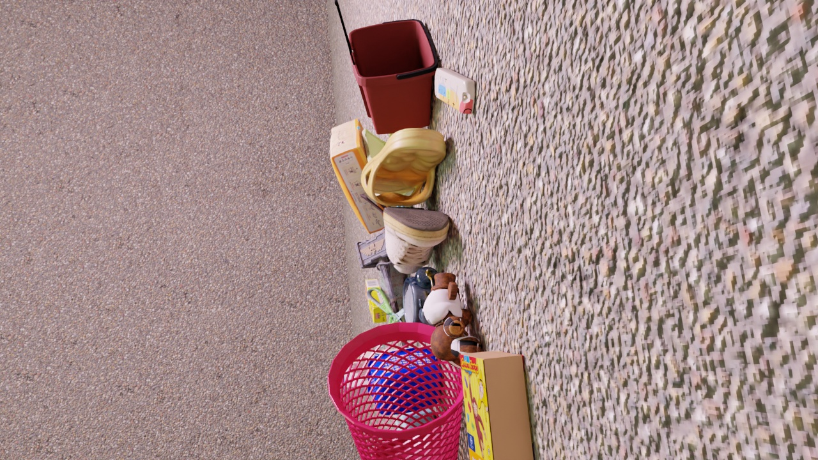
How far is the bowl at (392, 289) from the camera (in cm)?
125.4
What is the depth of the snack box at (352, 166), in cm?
122.1
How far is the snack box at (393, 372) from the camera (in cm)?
103.8
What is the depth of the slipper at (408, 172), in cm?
88.2
